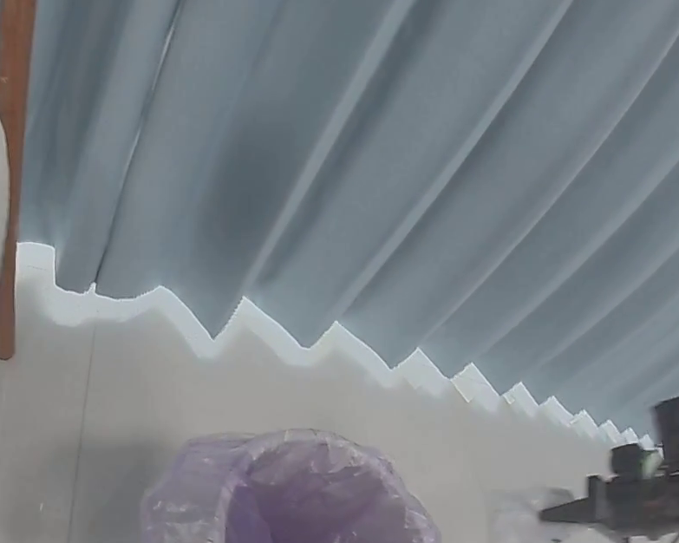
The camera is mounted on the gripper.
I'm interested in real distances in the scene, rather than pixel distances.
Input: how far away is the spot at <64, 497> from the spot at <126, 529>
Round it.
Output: About 3in.
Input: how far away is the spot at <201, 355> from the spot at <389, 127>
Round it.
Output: About 18in.
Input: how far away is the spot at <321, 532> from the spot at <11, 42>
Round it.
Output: About 21in.
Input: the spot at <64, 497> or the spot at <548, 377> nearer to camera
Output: The spot at <64, 497>.
